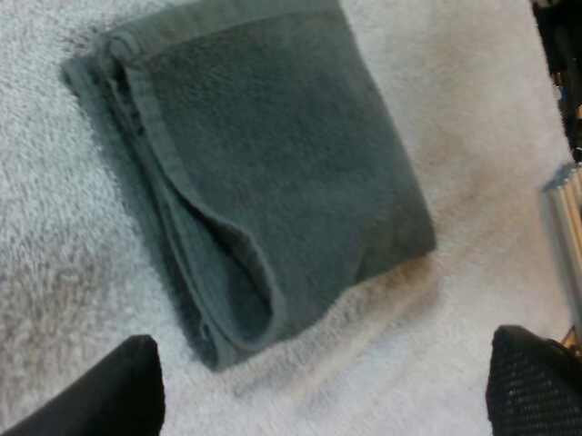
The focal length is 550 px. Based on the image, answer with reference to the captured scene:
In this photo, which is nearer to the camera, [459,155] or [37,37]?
[37,37]

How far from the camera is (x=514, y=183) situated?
1.419 ft

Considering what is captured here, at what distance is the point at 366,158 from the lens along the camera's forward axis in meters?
0.269

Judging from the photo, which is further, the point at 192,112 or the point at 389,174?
the point at 389,174

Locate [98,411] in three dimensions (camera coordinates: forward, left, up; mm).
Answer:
(70, 25, -23)

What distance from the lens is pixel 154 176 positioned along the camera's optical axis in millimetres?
213

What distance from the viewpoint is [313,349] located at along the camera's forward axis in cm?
26.9

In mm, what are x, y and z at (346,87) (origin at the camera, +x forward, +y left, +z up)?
(265, -21, 67)

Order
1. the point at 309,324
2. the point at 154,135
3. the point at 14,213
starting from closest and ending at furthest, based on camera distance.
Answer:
the point at 14,213 < the point at 154,135 < the point at 309,324

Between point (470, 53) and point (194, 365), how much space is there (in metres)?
0.308

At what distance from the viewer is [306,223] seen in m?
0.244

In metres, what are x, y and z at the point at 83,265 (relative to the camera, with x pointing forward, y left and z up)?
(0.198, 0.078, -0.013)

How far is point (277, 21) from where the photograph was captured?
0.776 ft

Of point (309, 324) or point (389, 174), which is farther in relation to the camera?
point (389, 174)

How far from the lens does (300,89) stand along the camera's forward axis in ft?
0.806

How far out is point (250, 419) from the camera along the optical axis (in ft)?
0.786

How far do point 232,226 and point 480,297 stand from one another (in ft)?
0.741

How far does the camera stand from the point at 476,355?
370 mm

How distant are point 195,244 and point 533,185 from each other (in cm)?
33.2

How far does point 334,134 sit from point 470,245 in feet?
0.548

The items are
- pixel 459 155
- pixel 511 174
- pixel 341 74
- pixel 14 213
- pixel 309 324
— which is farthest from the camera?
pixel 511 174

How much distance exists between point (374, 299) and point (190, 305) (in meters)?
0.116
